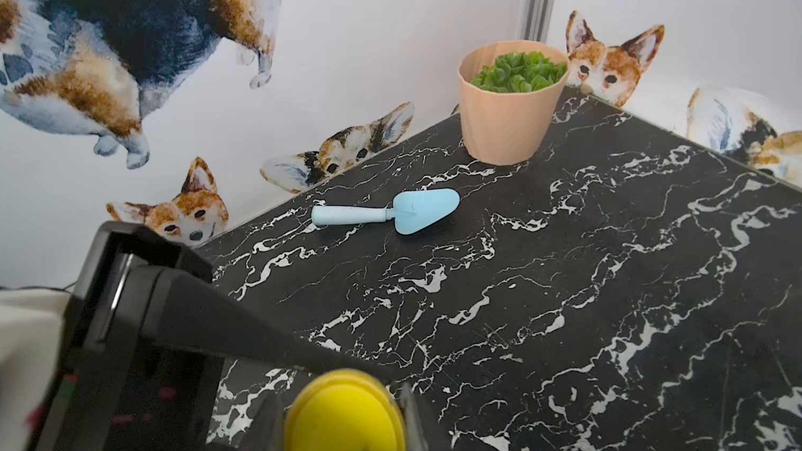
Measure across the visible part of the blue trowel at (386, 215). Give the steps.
Actual size ≈ 18.6 cm
Edge pixels: (319, 226), (458, 205)
Size in the image = sqrt((458 - 319)^2 + (226 - 205)^2) = 141 px
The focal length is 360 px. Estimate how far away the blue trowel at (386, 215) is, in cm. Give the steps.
Depth = focal length * actual size / size in the image = 360 * 18.6 / 141 = 47.5 cm
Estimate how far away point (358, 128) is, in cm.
59.9
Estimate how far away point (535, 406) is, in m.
0.319
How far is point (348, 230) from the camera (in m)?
0.486
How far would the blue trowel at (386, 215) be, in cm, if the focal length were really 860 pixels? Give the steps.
Depth = focal length * actual size / size in the image = 860 * 18.6 / 141 = 113.4 cm
